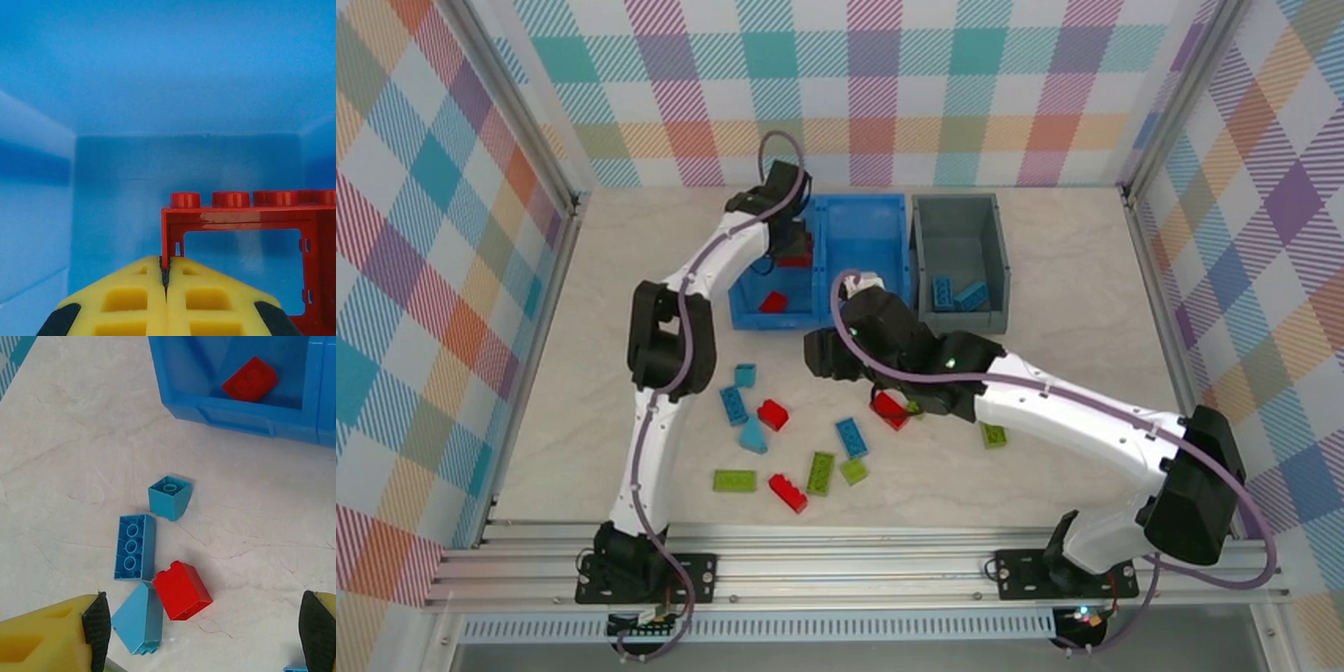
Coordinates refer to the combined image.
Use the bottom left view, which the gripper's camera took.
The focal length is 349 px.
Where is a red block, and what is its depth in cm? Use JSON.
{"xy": [181, 589], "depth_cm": 29.4}
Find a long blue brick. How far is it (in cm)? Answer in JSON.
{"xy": [134, 546], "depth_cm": 34.8}
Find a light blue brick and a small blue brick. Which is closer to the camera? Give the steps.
Light blue brick: at (138, 619), depth ≈ 29.9 cm
Small blue brick: at (170, 496), depth ≈ 33.0 cm
Comparison: 29.9 < 33.0
Closer to the camera: light blue brick
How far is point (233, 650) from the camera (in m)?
0.291
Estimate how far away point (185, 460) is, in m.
0.376
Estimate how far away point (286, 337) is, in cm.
37.7
